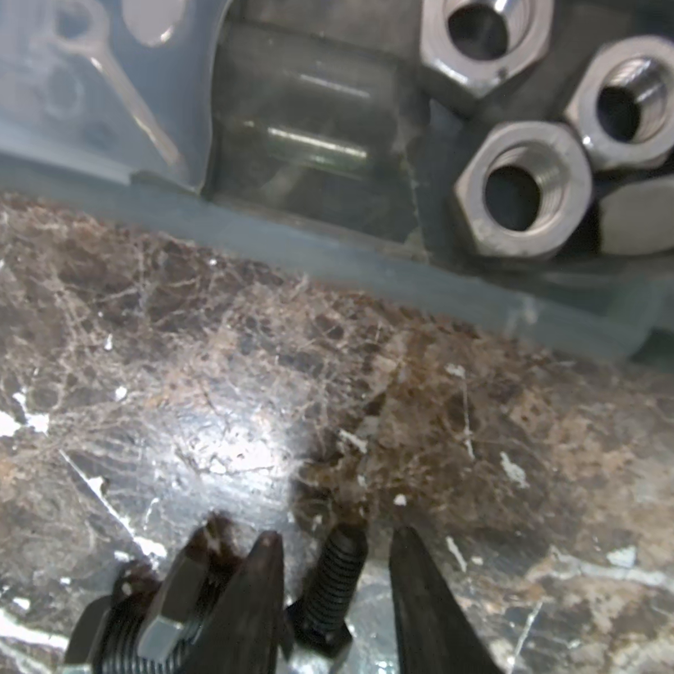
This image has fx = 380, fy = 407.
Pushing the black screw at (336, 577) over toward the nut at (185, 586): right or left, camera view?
Left.
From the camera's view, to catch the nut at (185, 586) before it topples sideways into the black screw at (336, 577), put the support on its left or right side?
Right.
